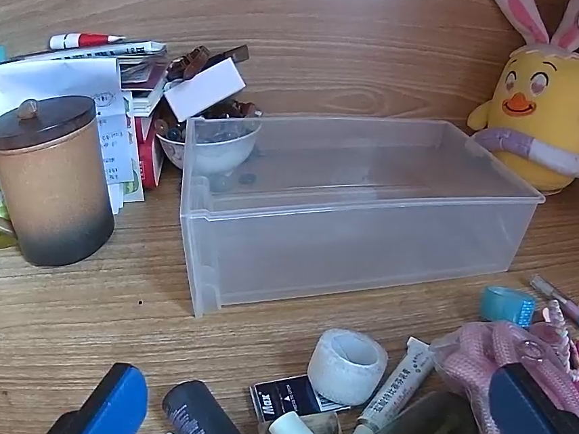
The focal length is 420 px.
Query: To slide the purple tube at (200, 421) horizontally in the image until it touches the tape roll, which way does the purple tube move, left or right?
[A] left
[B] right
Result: [B]
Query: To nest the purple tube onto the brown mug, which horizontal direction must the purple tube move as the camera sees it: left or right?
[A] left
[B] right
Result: [A]
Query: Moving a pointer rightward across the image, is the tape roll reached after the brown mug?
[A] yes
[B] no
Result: [A]
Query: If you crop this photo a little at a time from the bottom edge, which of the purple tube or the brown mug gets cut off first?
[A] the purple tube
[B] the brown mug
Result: [A]
